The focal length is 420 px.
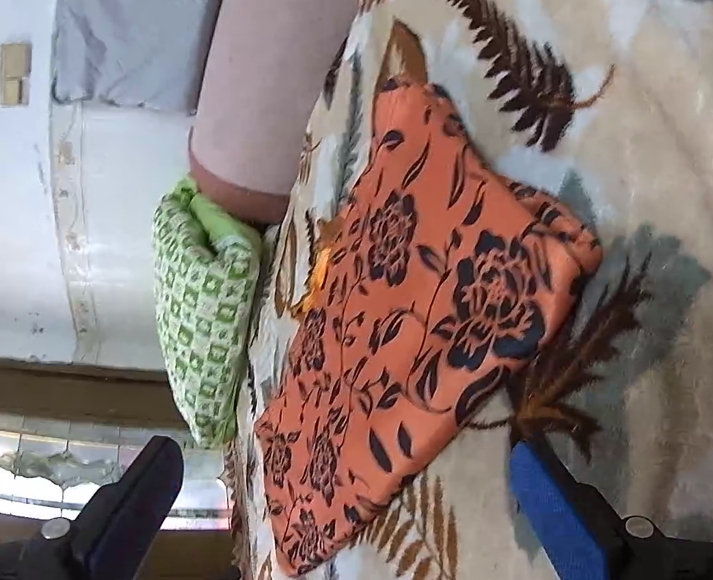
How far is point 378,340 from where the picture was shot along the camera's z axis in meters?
0.308

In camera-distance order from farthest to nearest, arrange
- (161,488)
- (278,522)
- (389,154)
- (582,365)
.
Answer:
(278,522) > (389,154) > (582,365) > (161,488)

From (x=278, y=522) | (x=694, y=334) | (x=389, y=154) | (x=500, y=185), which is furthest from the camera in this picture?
(x=278, y=522)

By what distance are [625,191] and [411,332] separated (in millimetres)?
160

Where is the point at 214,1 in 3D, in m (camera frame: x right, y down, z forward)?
(-0.247, -0.525, 0.592)

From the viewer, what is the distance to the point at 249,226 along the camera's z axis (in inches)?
32.80

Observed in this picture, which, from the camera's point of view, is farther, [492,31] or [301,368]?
[301,368]

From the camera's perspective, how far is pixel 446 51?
302mm

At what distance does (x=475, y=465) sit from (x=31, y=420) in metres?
1.501

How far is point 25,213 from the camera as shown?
94.5cm

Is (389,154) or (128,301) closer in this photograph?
(389,154)

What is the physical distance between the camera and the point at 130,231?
1.096 metres

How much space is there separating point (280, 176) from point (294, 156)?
0.049m

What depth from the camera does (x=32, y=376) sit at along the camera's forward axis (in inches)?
46.32

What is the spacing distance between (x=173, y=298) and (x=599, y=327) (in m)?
0.798

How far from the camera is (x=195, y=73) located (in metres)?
0.696

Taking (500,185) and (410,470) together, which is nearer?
(500,185)

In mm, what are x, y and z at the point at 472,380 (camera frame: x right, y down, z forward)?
(60, 46, 209)

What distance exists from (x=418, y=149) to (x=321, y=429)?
0.898ft

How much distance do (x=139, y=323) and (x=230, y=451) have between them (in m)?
0.661

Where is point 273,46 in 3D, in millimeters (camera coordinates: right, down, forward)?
(-128, -390, 581)

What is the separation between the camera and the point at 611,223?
6.32 inches

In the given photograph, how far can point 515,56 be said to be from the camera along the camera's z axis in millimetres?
223
